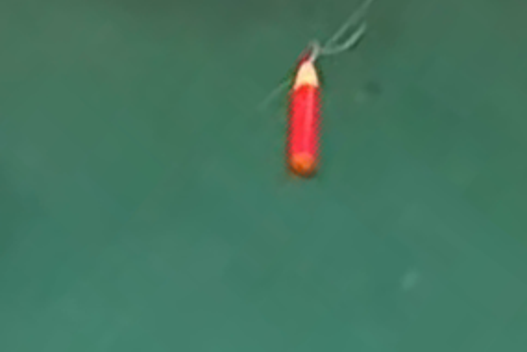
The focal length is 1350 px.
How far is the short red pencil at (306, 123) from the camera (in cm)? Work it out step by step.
Opposite edges: (307, 53), (302, 178)
Actual size across the line of sight: about 4.2 cm
Size in pixels = sqrt((307 - 302)^2 + (178 - 53)^2) = 125 px
Distance = focal length * actual size / size in pixels = 1350 * 4.2 / 125 = 45.4 cm
